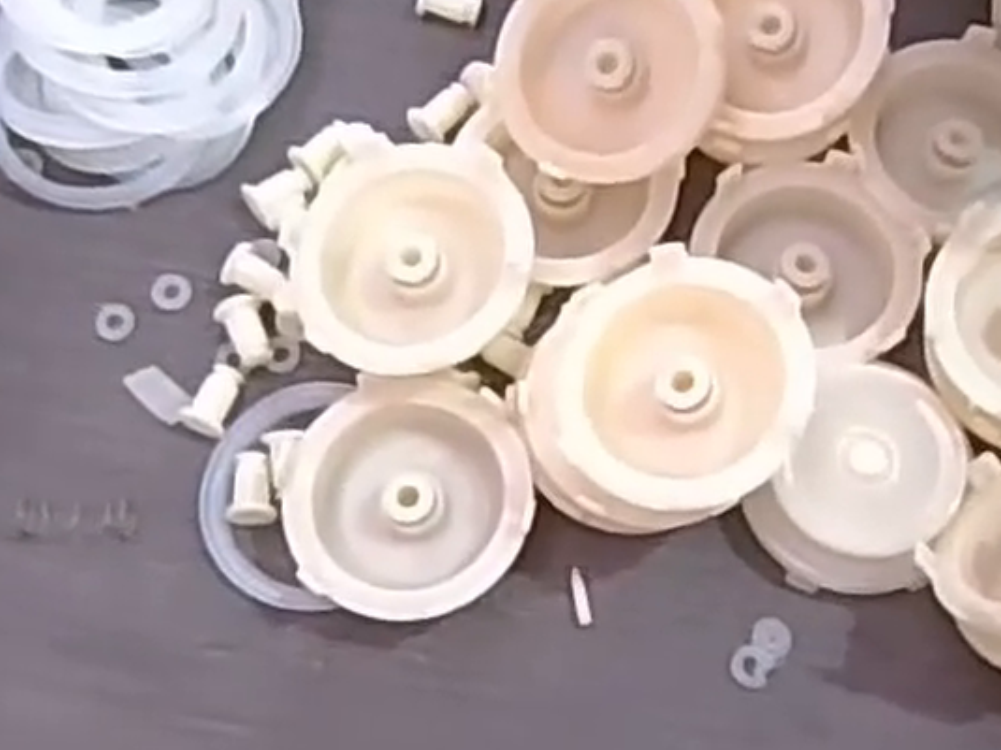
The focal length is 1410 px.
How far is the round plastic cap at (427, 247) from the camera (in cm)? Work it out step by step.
Edges: (290, 259), (536, 259)
Physical size ≈ 5.6 cm
Size in pixels = 536 - 290 = 246 px
Depth = focal length * physical size / size in pixels = 1410 * 5.6 / 246 = 32.1 cm
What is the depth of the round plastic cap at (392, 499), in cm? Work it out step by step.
Edges: (278, 495), (536, 495)
Physical size ≈ 5.8 cm
Size in pixels = 536 - 278 = 258 px
Depth = focal length * physical size / size in pixels = 1410 * 5.8 / 258 = 31.7 cm
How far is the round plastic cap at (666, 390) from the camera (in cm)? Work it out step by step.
Edges: (515, 390), (815, 390)
Physical size ≈ 6.4 cm
Size in pixels = 815 - 515 = 300 px
Depth = focal length * physical size / size in pixels = 1410 * 6.4 / 300 = 30.1 cm
